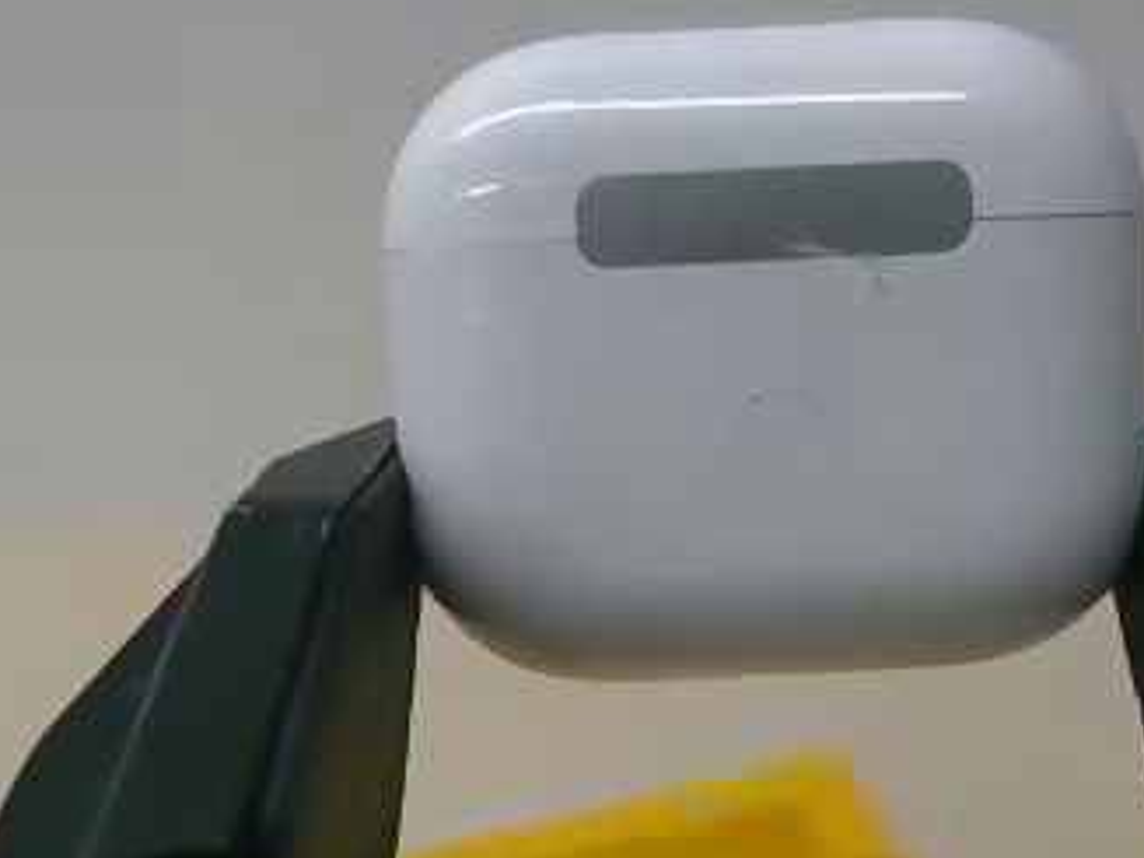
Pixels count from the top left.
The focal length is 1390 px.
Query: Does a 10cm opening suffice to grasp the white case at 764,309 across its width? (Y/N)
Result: Y
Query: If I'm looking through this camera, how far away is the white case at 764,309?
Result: 8.5cm
